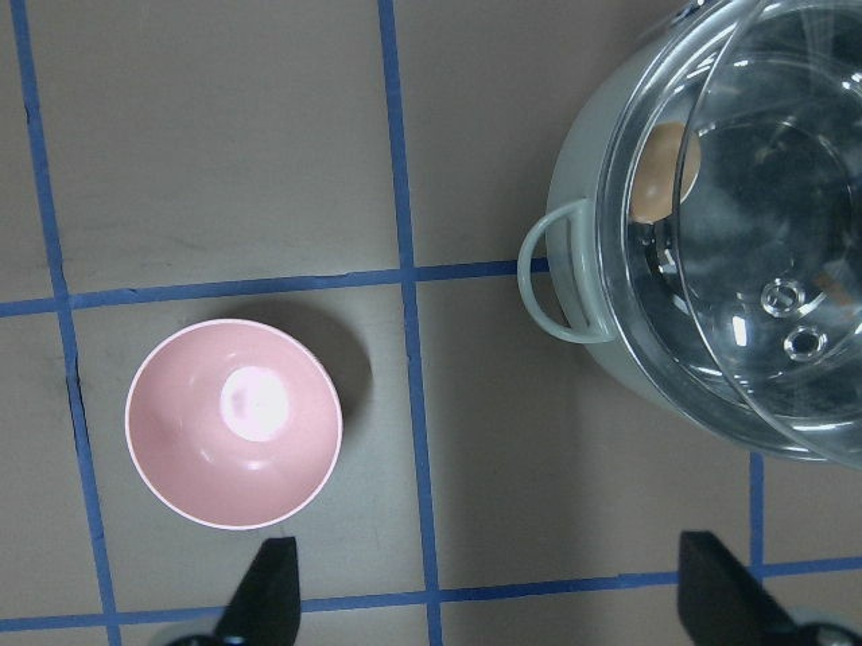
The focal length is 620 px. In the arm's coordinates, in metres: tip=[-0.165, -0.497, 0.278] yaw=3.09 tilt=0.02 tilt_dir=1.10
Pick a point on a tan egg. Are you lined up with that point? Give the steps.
Tan egg: pixel (656, 164)
Spot straight below the gripper: (455, 359)
Gap right in the picture ≈ 0.111 m
Gap up in the picture ≈ 0.122 m
Picture right, in the arm's axes = (cos(yaw), sin(yaw)) = (cos(3.09), sin(3.09)) = (-0.999, 0.052)
Picture up, in the arm's axes = (-sin(yaw), cos(yaw)) = (-0.052, -0.999)
Move = gap right · picture right + gap up · picture up = 0.111 · (-0.999, 0.052) + 0.122 · (-0.052, -0.999) = (-0.117, -0.116) m
New position = tip + move = (-0.165, -0.497) + (-0.117, -0.116) = (-0.282, -0.613) m
Distance to move = √((-0.117)² + (-0.116)²) = 0.165 m
Lined up (within 0.02 m)? 0.165 ≥ 0.02, so no
